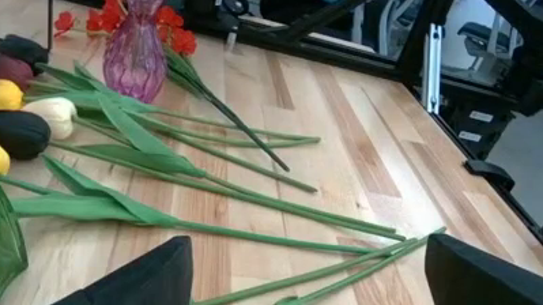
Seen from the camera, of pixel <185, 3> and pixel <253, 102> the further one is pixel <185, 3>.
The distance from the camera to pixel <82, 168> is 33.9 cm.
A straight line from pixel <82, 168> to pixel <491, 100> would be 73.3 cm long.
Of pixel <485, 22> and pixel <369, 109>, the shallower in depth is pixel <369, 109>.
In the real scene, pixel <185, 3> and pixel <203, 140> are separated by 35.3 cm, point to point.
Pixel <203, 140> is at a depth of 42.5 cm.
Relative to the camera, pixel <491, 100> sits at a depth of 81.0 cm.
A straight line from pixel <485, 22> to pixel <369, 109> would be 381.3 cm long.
